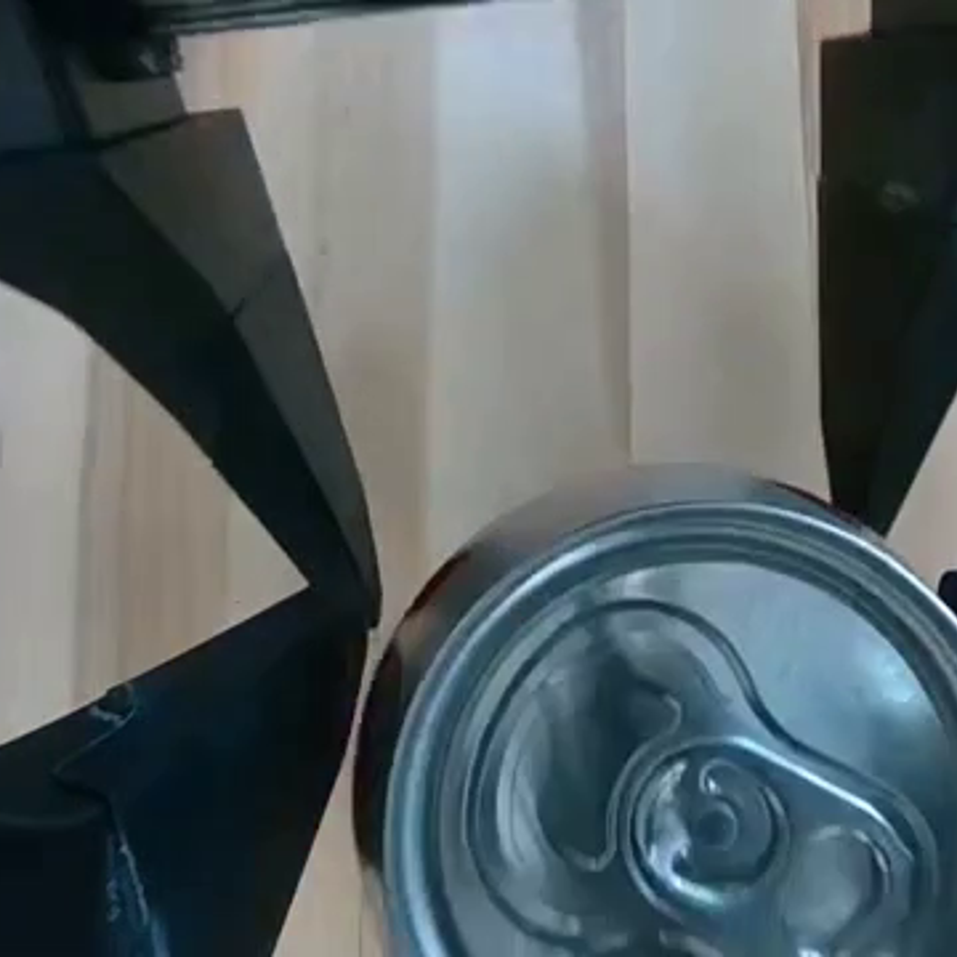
In a straight line, how far is the can at 692,761 from the fingertips (meters)?

0.031 meters.

